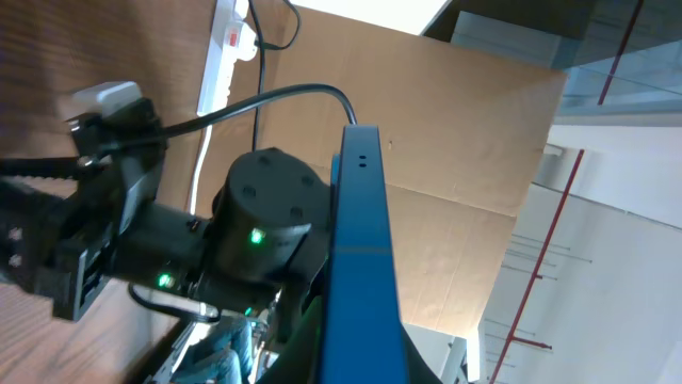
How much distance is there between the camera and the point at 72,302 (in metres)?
0.194

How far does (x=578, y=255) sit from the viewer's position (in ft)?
10.763

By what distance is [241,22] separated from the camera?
50.2 centimetres

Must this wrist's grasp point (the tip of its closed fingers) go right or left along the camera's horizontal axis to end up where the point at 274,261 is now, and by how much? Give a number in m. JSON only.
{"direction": "left", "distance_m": 0.041}

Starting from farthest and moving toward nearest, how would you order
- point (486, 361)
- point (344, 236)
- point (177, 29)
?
point (486, 361)
point (177, 29)
point (344, 236)

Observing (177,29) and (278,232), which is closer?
(278,232)

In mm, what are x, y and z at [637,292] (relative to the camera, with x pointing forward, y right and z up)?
(3282, 2825, -960)

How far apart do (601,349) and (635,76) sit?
2.648 meters

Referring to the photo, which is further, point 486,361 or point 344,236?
point 486,361

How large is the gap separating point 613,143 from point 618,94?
99.7cm

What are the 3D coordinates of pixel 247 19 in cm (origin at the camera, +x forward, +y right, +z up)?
(66.5, -18.4, 33.3)

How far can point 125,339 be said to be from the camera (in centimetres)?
48.8

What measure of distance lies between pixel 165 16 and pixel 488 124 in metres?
0.822

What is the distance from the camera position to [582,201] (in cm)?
317.3

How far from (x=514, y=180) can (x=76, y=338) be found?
100.7cm

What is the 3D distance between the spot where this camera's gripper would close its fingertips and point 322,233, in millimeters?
102

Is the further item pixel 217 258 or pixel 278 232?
pixel 217 258

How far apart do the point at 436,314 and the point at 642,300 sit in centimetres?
345.8

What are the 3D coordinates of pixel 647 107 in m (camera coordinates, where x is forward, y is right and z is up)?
(1.921, 1.707, 0.478)

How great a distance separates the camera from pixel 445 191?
3.299 ft

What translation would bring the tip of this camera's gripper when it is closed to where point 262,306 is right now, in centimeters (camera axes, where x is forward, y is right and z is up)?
(14.2, -5.4, -4.4)

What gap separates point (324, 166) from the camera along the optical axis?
3.371ft

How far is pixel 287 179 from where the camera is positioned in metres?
0.201

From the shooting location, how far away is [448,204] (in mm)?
1013

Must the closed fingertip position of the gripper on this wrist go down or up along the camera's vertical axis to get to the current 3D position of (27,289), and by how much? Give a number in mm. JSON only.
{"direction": "down", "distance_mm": 22}

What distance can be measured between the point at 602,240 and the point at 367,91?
3361mm

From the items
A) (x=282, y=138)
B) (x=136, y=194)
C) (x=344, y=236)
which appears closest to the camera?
(x=344, y=236)
